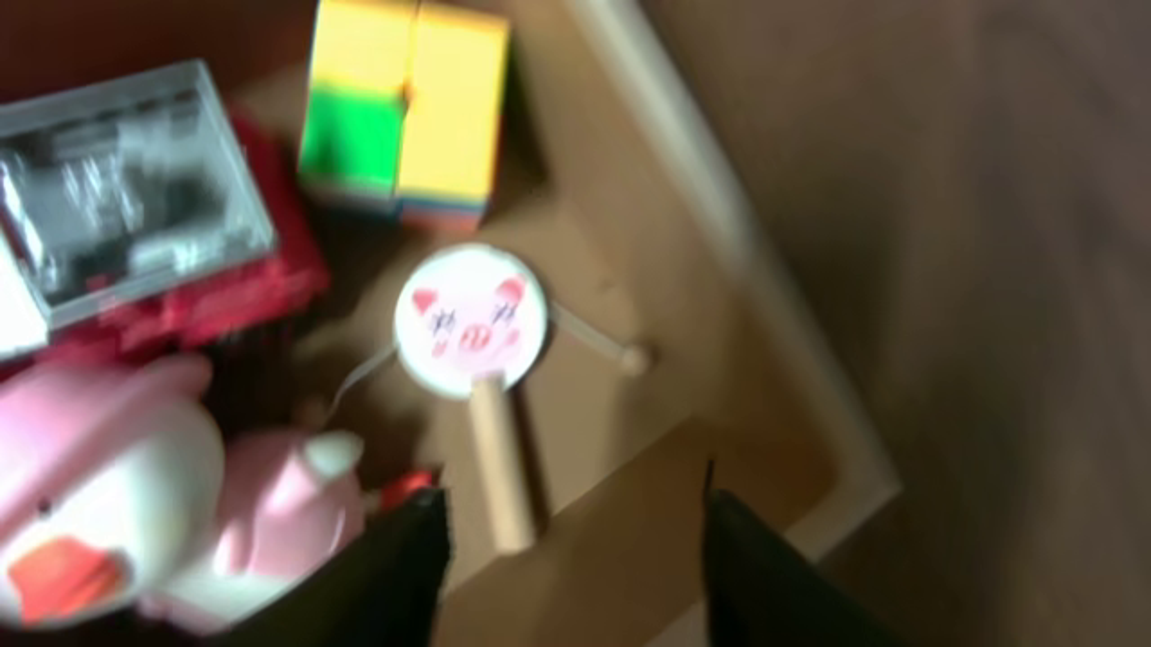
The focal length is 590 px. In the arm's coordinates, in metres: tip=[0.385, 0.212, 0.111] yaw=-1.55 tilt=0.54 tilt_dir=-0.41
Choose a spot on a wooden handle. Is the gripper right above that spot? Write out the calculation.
Wooden handle: at (493, 421)
Going straight down, the gripper lands at: (493, 439)
Gap right in the picture ≈ 0.000 m
Gap up in the picture ≈ 0.007 m
Picture right, in the arm's axes = (cos(yaw), sin(yaw)) = (cos(-1.55), sin(-1.55)) = (0.021, -1.000)
Picture up, in the arm's axes = (-sin(yaw), cos(yaw)) = (1.000, 0.021)
Move = gap right × picture right + gap up × picture up = 0.000 × (0.021, -1.000) + 0.007 × (1.000, 0.021) = (0.007, 0.000) m
Goal = tip + move = (0.385, 0.212) + (0.007, 0.000) = (0.392, 0.212) m
Length of the move = √(0.007² + 0.000²) = 0.007 m
Lined up (within 0.02 m)? 0.007 < 0.02, so yes
